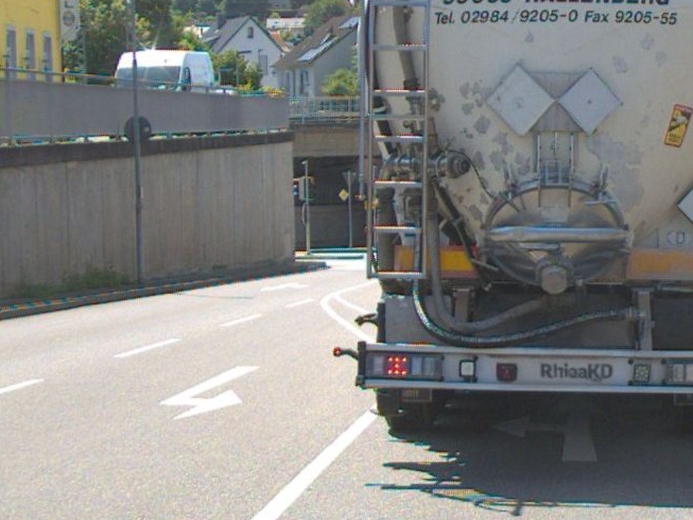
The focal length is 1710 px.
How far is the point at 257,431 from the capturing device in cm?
1304

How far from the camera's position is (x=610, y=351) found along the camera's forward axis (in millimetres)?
9960

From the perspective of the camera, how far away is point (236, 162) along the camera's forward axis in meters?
51.7

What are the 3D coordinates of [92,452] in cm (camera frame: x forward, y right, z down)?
(1183, -166, 121)

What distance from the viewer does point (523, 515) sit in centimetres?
911

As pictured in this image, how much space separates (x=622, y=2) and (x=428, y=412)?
3645 mm

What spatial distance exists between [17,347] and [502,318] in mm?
12160

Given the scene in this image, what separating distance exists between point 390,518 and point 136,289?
28.0 metres

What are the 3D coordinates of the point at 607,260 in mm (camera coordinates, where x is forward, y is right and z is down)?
(10362, 1577, 4)

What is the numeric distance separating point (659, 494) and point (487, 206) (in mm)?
1937

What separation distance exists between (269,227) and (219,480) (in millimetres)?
46648

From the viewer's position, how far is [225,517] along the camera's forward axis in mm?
9110

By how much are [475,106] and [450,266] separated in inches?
42.6

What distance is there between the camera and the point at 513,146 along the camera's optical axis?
398 inches

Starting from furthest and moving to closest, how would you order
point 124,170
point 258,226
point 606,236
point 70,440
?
point 258,226, point 124,170, point 70,440, point 606,236

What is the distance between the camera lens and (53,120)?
33880 mm

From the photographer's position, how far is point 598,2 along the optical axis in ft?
32.7

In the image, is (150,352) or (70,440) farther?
(150,352)

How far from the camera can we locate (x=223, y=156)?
49.8m

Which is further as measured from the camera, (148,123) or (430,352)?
(148,123)

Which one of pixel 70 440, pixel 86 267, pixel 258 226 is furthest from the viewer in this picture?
pixel 258 226

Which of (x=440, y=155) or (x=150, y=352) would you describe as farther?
(x=150, y=352)

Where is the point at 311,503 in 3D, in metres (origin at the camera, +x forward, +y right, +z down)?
(9.48, -0.18, 1.26)
